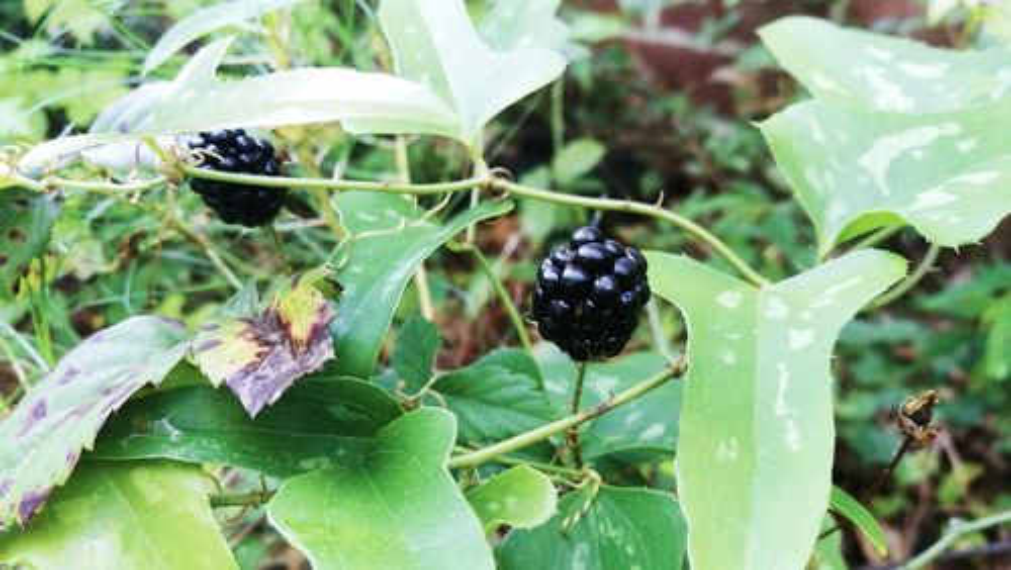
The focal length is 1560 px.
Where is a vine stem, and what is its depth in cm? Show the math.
Location: (464, 188)
Edge pixels: (33, 182), (767, 279)
Apparent size = √((767 - 33)² + (279 - 182)²) = 740 px
Actual size ≈ 12.1 cm
Depth = focal length · actual size / apparent size = 1560 · 12.1 / 740 = 25.5 cm
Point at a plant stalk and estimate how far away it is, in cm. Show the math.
Location: (567, 421)
Edge pixels: (449, 467), (686, 368)
Apparent size = √((686 - 449)² + (467 - 368)²) = 257 px
Actual size ≈ 4.0 cm
Depth = focal length · actual size / apparent size = 1560 · 4.0 / 257 = 24.3 cm
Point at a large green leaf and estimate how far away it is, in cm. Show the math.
Location: (261, 104)
Edge pixels: (19, 164), (435, 96)
Apparent size = √((435 - 19)² + (164 - 96)²) = 422 px
Actual size ≈ 6.4 cm
Depth = focal length · actual size / apparent size = 1560 · 6.4 / 422 = 23.7 cm
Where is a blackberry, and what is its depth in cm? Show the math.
Location: (591, 296)
Edge pixels: (573, 358), (607, 239)
Apparent size = √((607 - 573)² + (358 - 239)²) = 124 px
Actual size ≈ 1.9 cm
Depth = focal length · actual size / apparent size = 1560 · 1.9 / 124 = 23.9 cm
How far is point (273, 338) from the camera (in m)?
0.234
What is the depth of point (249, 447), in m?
0.233
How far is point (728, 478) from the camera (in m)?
0.210
